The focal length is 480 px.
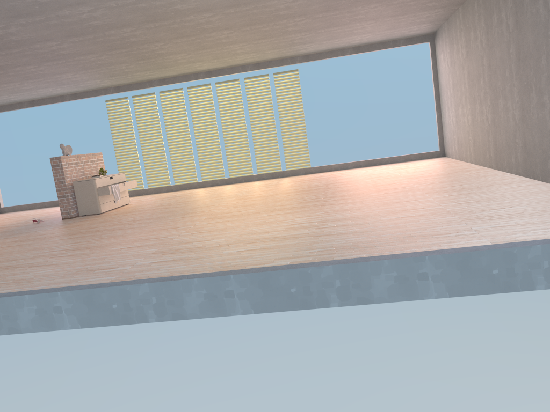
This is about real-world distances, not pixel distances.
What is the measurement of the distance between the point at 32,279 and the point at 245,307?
2.15m

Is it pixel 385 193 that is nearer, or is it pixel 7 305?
pixel 7 305

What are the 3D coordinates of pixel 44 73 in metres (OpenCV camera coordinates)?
(-3.88, -2.24, 8.02)

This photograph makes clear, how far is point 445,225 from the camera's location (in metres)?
3.71

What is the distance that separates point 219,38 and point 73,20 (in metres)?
2.46

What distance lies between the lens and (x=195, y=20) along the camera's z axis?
6.08 m

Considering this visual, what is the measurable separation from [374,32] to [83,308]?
7.39m

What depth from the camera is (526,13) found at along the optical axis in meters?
5.01

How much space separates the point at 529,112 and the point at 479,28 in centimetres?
197

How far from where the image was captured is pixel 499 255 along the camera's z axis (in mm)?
2432

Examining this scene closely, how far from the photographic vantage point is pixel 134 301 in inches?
108

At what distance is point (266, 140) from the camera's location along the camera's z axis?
406 inches

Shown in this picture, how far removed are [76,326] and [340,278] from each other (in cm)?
159

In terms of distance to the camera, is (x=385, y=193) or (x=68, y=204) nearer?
(x=385, y=193)

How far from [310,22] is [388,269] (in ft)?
17.9

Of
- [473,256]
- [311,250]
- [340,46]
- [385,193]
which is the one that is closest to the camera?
[473,256]

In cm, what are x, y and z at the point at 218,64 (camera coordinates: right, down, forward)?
(-113, -283, 950)

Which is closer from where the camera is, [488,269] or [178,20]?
[488,269]

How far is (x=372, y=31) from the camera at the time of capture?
8384 mm

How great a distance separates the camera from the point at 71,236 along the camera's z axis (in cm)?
598

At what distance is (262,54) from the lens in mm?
9116

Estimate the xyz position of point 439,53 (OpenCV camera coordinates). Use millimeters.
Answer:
(3186, -2947, 9218)

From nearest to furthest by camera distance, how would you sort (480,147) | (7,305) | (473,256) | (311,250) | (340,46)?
(473,256)
(7,305)
(311,250)
(480,147)
(340,46)
